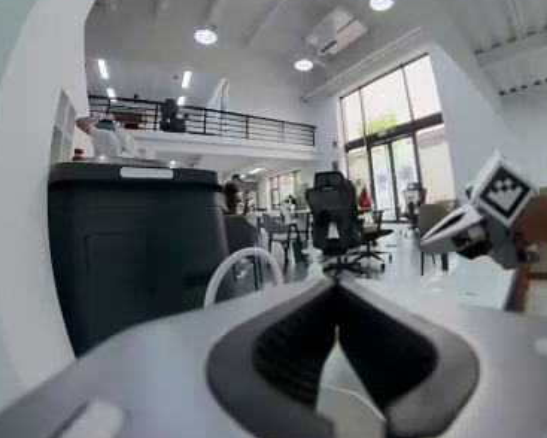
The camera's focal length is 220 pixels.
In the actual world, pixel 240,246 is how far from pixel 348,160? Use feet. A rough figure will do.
16
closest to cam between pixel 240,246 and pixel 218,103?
pixel 240,246
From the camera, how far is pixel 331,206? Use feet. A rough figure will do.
7
